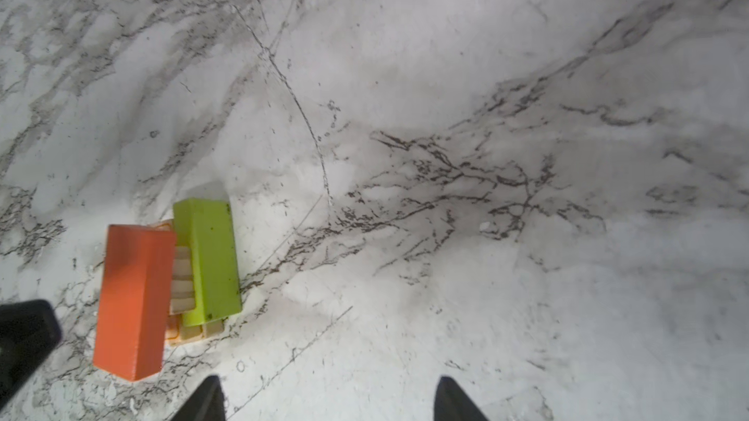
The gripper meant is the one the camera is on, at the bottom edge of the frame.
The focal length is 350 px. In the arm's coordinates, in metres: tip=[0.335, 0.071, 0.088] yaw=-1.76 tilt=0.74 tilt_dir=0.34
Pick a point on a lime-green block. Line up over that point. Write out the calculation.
Lime-green block: pixel (201, 224)
Spot straight below the gripper: (395, 339)
Error right in the picture ~ -0.094 m
Error up in the picture ~ 0.051 m
Picture right, in the arm's axes = (cos(yaw), sin(yaw)) = (cos(-1.76), sin(-1.76)) = (-0.188, -0.982)
Picture up, in the arm's axes = (-sin(yaw), cos(yaw)) = (0.982, -0.188)
Move = error right * picture right + error up * picture up = -0.094 * (-0.188, -0.982) + 0.051 * (0.982, -0.188) = (0.068, 0.083) m
New position = tip + move = (0.335, 0.071) + (0.068, 0.083) = (0.403, 0.154) m
Distance to move = sqrt(0.068**2 + 0.083**2) = 0.107 m
Lined up before the move (within 0.02 m)? 0.107 >= 0.02, so no
